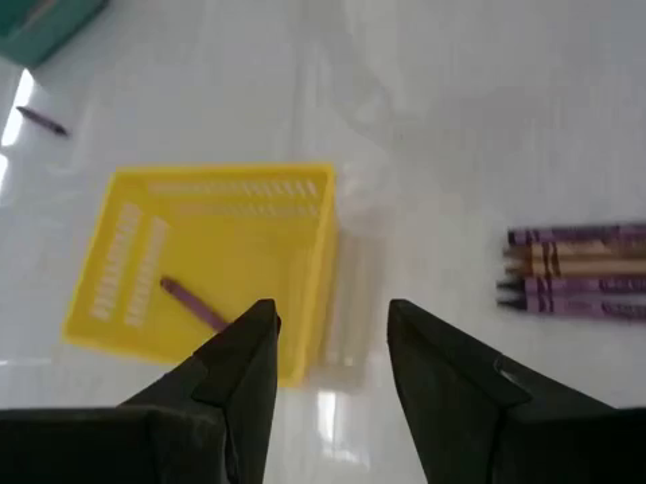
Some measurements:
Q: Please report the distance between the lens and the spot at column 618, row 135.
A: I'd estimate 24.5 cm.
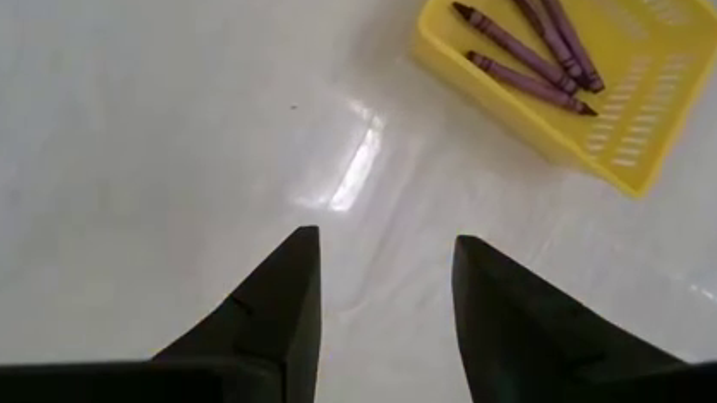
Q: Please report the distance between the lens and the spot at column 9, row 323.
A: I'd estimate 25.1 cm.
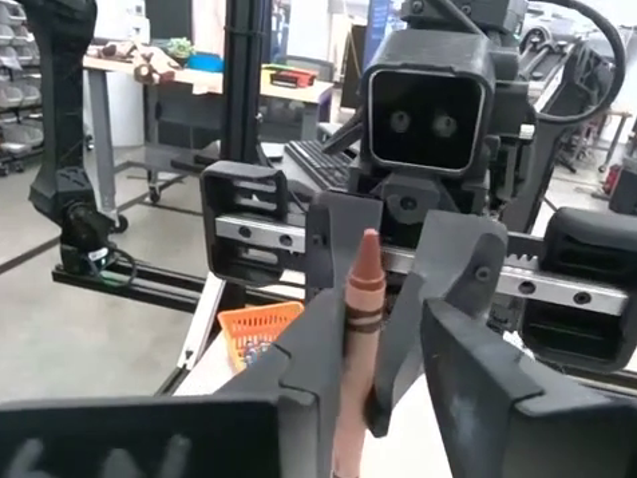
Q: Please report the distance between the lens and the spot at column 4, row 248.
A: I'd estimate 244.7 cm.
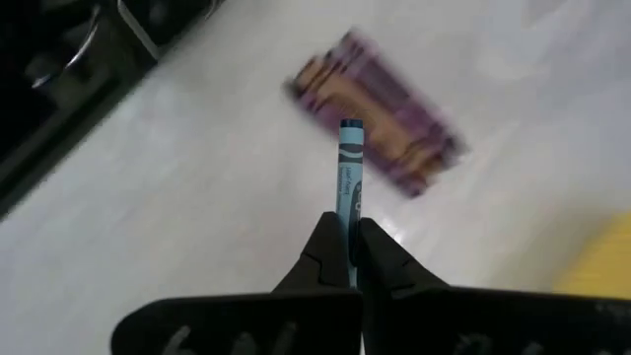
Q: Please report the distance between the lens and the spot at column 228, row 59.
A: I'd estimate 16.6 cm.
